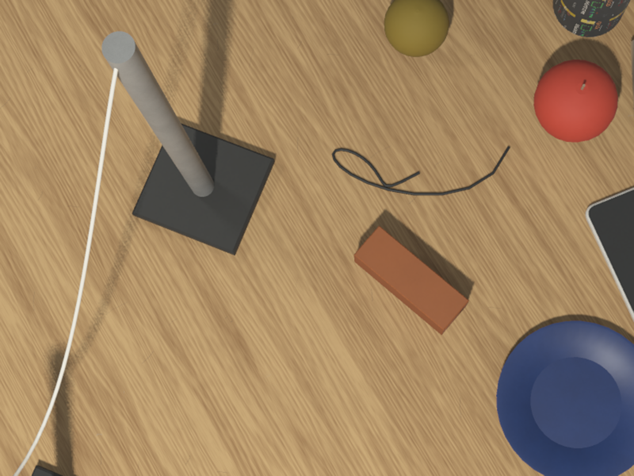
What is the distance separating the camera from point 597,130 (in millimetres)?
1127

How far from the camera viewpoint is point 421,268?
111.8 centimetres

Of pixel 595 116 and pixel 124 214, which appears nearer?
pixel 595 116

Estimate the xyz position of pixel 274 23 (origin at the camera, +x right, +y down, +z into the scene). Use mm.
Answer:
(-45, -228, 1221)

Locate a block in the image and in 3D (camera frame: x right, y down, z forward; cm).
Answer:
[410, 280], at (9.1, 4.1, 111.7)

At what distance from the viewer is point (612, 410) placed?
111.8 centimetres

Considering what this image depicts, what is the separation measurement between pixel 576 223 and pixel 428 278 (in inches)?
6.67

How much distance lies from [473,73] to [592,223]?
0.199 metres

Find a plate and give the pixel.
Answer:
[570, 401]

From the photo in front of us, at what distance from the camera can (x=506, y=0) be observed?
1.213m

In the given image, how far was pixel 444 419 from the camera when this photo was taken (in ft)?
3.704

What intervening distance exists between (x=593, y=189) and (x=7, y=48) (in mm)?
635

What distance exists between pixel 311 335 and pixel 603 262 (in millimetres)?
301

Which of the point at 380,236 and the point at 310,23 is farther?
the point at 310,23

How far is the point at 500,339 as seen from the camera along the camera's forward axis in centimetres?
114.2

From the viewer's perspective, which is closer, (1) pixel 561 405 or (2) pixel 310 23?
(1) pixel 561 405

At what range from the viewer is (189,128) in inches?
46.73

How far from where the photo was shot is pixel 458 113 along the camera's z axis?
1.191 meters

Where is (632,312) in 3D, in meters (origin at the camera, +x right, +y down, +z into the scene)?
(0.311, 0.073, 1.132)
